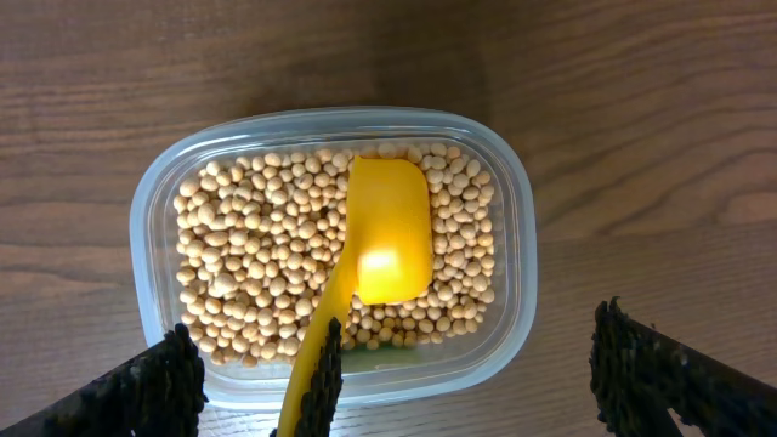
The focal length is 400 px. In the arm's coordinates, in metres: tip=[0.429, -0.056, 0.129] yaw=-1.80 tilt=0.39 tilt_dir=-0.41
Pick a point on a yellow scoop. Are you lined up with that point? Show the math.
Yellow scoop: pixel (381, 271)
Going straight down, the gripper lands at: (373, 296)
Gap right in the picture ≈ 0.004 m
Gap up in the picture ≈ 0.011 m
Picture right, in the arm's axes = (cos(yaw), sin(yaw)) = (cos(-1.80), sin(-1.80)) = (-0.227, -0.974)
Picture up, in the arm's axes = (-sin(yaw), cos(yaw)) = (0.974, -0.227)
Move = gap right * picture right + gap up * picture up = 0.004 * (-0.227, -0.974) + 0.011 * (0.974, -0.227) = (0.010, -0.006) m
Target = tip + move = (0.429, -0.056) + (0.010, -0.006) = (0.439, -0.062) m
Length of the move = sqrt(0.010^2 + (-0.006)^2) = 0.012 m
Lined up (within 0.02 m)? 0.012 < 0.02, so yes
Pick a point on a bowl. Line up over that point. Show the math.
Bowl: pixel (390, 375)
Going straight down, the gripper lands at: (373, 296)
Gap right in the picture ≈ 0.009 m
Gap up in the picture ≈ -0.037 m
Picture right, in the arm's axes = (cos(yaw), sin(yaw)) = (cos(-1.80), sin(-1.80)) = (-0.227, -0.974)
Picture up, in the arm's axes = (-sin(yaw), cos(yaw)) = (0.974, -0.227)
Move = gap right * picture right + gap up * picture up = 0.009 * (-0.227, -0.974) + (-0.037) * (0.974, -0.227) = (-0.038, 0.000) m
Target = tip + move = (0.429, -0.056) + (-0.038, 0.000) = (0.391, -0.056) m
Length of the move = sqrt((-0.038)^2 + 0.000^2) = 0.038 m
Lined up to begin with (within 0.02 m)? 0.038 >= 0.02, so no
